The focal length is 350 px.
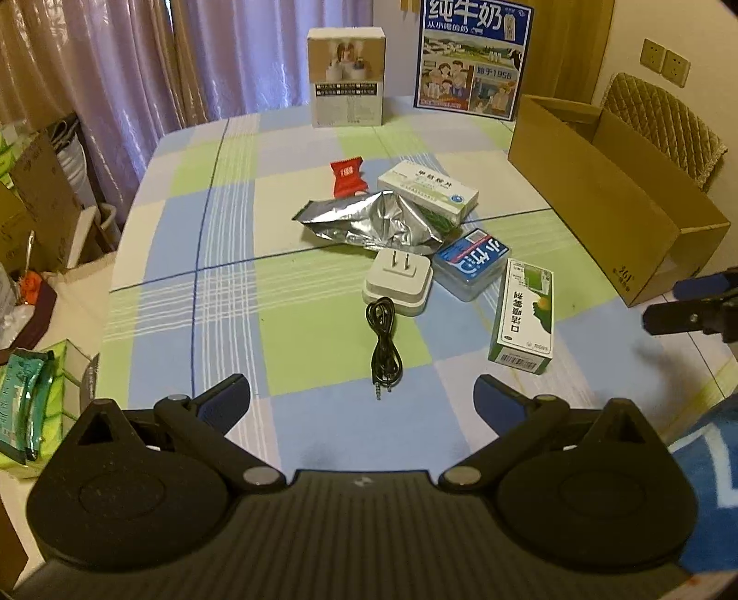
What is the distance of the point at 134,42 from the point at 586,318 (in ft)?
5.377

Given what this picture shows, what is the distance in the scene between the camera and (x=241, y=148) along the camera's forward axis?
1.799 feet

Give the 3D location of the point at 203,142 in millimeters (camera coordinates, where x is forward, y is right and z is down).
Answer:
(569, -309, -293)

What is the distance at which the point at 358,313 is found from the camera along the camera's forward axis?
33.7cm

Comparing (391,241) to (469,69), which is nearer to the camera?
(391,241)

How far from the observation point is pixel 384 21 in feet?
3.545

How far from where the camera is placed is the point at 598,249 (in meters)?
0.375

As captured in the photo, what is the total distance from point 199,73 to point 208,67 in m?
0.046

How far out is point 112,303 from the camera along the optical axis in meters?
0.337

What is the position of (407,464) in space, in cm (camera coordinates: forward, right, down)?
(24.4, 3.5, 13.2)

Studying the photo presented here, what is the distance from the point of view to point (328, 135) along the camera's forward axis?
0.572 m

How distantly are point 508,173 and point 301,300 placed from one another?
403mm

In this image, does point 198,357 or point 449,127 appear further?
point 449,127

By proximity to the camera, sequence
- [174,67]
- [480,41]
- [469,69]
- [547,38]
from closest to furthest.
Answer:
[480,41] → [469,69] → [547,38] → [174,67]

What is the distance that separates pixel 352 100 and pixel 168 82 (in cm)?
109.3

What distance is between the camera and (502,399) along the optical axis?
107 mm

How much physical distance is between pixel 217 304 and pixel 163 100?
133.6cm

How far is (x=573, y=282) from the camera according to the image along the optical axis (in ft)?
1.198

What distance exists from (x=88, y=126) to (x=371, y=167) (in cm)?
142.4

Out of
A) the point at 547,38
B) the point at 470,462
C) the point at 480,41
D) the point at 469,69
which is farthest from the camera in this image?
the point at 547,38

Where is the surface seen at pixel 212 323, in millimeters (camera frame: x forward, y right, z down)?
(326, -152, 30)

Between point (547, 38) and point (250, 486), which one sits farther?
point (547, 38)

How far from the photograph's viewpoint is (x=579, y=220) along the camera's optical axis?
400mm
